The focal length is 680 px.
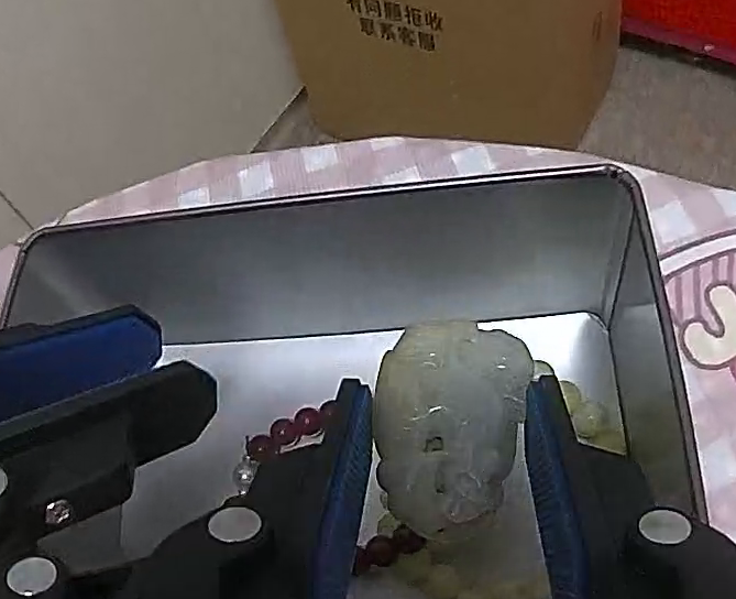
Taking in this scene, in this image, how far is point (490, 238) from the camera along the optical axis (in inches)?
5.95

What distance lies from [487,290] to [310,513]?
98mm

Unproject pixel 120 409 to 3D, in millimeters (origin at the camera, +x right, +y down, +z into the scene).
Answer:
(-43, 19, 111)

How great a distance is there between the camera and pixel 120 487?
10.5cm

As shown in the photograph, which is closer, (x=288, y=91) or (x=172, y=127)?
(x=172, y=127)

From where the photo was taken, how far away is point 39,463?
0.323 ft

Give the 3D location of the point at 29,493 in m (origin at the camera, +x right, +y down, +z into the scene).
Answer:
(-0.052, 0.031, 0.093)

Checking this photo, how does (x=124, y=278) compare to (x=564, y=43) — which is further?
(x=564, y=43)

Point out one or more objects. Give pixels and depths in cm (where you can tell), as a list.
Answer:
- pale green bead bracelet [482,592]
- pale carved jade pendant [443,427]: 12.3 cm
- dark red bead bracelet [295,433]
- open silver tin [317,262]: 16.2 cm

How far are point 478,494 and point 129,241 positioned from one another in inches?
3.80

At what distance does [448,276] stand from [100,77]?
0.75 metres

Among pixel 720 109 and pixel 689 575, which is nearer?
pixel 689 575

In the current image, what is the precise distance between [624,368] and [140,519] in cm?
14.0

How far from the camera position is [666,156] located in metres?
1.03

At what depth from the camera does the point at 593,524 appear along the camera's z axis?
0.08 metres

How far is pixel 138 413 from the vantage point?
114 millimetres

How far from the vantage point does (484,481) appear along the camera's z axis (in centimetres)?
12.0

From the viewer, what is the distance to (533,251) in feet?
0.51
